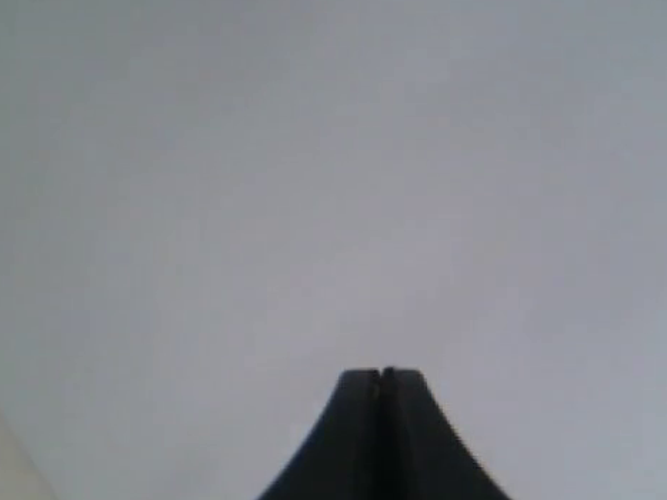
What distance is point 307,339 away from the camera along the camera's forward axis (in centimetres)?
67.1

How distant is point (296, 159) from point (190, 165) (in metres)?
0.096

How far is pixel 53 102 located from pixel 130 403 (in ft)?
0.916

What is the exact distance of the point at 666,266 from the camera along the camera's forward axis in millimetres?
661

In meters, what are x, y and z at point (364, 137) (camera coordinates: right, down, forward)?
(0.029, -0.104, 0.651)

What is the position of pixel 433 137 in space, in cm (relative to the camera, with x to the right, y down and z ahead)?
(9.3, -10.5, 64.8)

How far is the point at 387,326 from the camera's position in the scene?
67.3cm

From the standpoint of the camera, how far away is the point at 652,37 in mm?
622

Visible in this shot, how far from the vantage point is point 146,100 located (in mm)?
641

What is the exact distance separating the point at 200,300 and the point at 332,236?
0.135m

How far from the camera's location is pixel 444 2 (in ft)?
2.050

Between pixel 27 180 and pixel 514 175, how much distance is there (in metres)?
0.439

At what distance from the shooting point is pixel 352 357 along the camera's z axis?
675mm

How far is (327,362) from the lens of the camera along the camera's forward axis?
67.4 cm

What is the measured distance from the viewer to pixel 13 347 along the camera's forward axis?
2.156 ft

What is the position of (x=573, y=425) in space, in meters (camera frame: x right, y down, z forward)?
(0.237, 0.172, 0.687)

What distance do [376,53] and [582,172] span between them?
0.221 metres

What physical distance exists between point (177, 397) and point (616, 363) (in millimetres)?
422
